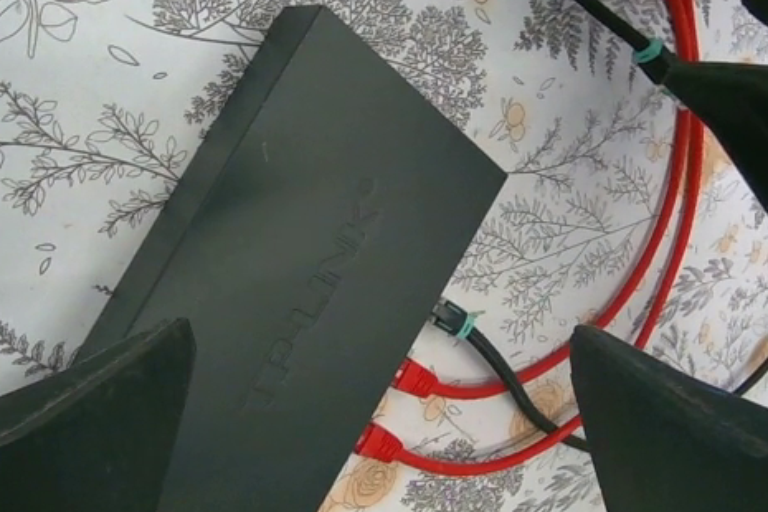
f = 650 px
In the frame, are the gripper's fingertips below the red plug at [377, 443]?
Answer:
No.
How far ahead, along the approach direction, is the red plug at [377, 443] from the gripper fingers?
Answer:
Around 1.1 in to go.
